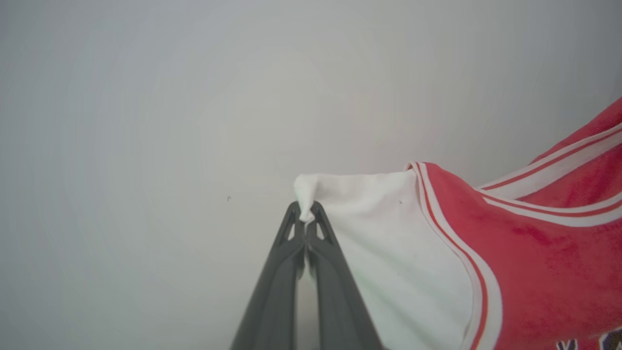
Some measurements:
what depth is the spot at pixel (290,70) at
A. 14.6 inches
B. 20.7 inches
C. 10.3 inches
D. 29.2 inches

A.

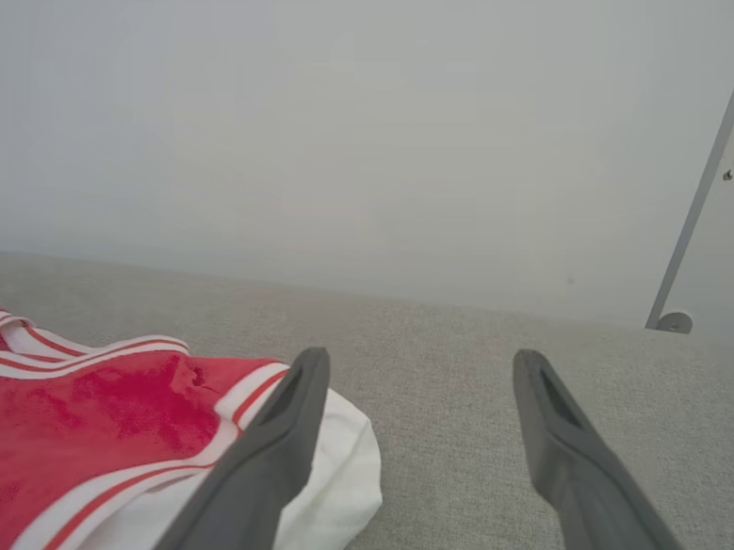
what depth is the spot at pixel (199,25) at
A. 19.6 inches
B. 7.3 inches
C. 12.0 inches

A.

